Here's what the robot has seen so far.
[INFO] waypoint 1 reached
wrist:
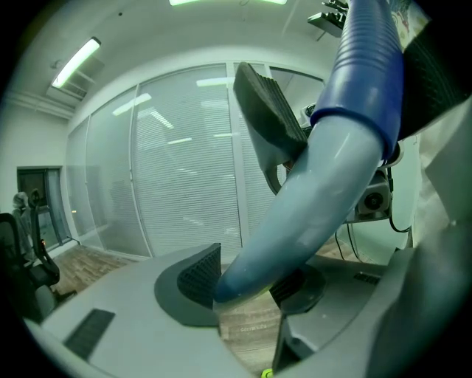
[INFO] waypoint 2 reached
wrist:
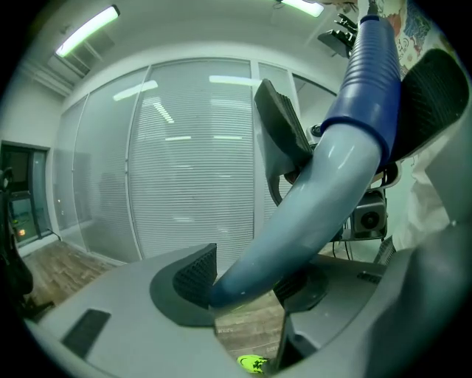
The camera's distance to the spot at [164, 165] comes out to thirty-four inches.
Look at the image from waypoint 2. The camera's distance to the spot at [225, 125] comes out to thirty-six inches.
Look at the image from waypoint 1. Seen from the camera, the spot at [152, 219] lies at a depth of forty-three inches.
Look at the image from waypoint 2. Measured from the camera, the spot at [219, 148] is thirty-six inches away.
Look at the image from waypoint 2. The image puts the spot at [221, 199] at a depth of thirty-seven inches.
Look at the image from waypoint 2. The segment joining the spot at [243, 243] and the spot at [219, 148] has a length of thirty-six inches.
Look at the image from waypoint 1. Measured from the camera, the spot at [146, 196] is forty-one inches away.
